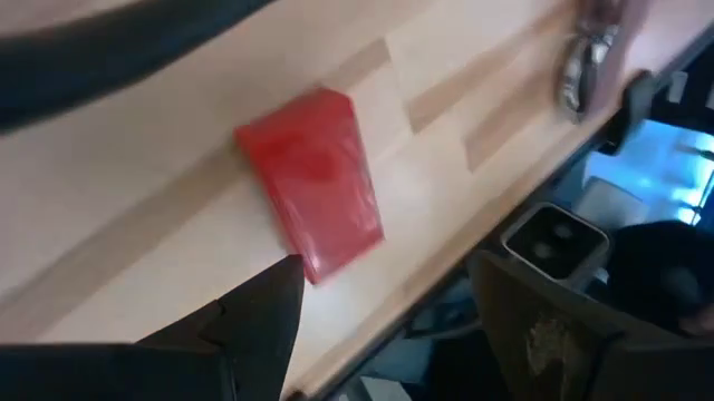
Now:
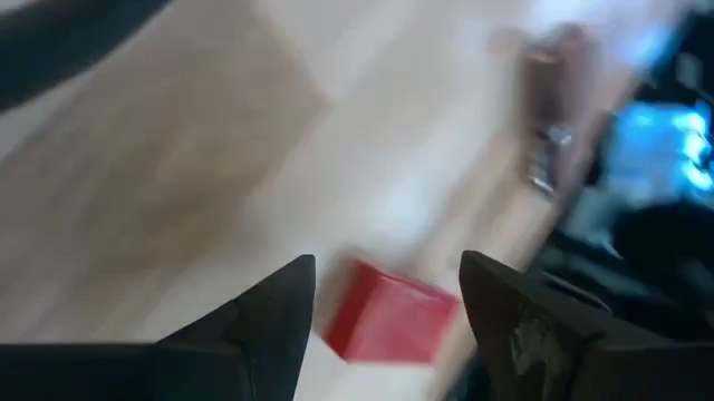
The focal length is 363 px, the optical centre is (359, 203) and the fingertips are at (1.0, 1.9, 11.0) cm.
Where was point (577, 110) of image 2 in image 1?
[631, 12]
